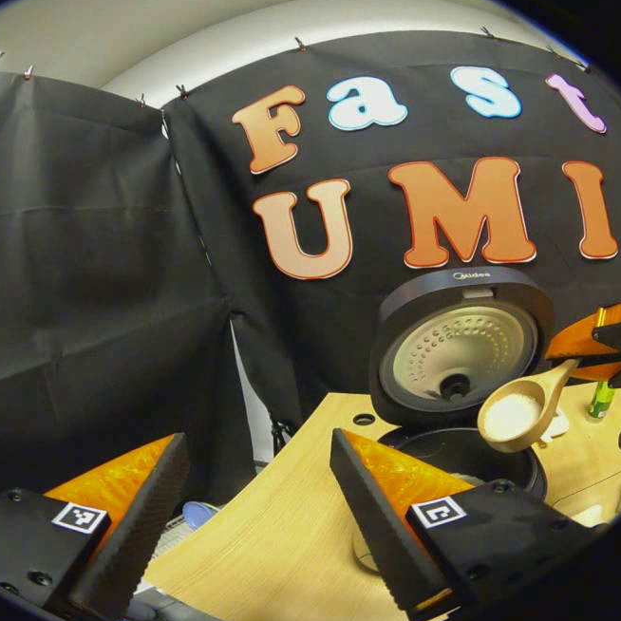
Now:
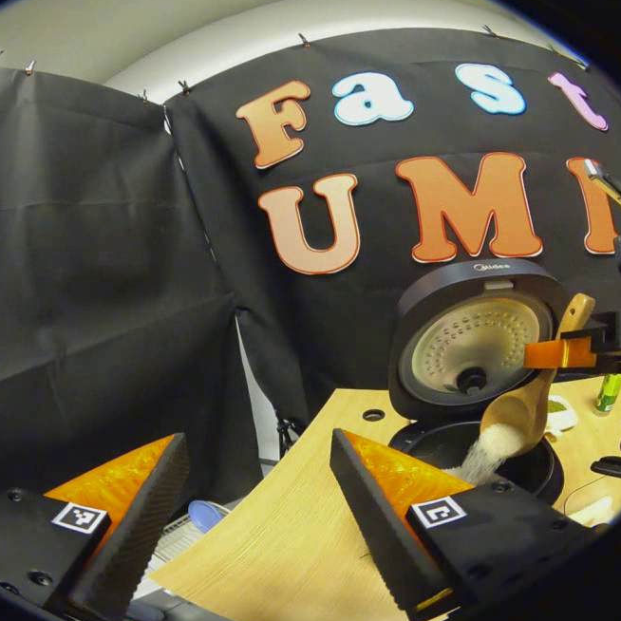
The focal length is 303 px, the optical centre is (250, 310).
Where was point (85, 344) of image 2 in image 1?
[81, 346]
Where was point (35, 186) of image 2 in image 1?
[33, 191]
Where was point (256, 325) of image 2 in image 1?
[251, 328]
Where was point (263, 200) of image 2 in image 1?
[258, 206]
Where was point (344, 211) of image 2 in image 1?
[337, 216]
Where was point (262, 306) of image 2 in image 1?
[256, 310]
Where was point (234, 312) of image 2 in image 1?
[228, 316]
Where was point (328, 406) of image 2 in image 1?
[319, 410]
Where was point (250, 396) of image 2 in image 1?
[244, 398]
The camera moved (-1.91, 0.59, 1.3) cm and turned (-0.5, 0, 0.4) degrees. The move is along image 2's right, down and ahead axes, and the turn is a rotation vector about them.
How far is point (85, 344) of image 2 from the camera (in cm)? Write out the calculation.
In image 1: (81, 346)
Lens distortion: too large to triangulate
Depth ≈ 60.4 cm
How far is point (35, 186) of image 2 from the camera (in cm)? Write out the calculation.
In image 1: (33, 191)
Lens distortion: too large to triangulate
Depth ≈ 53.1 cm
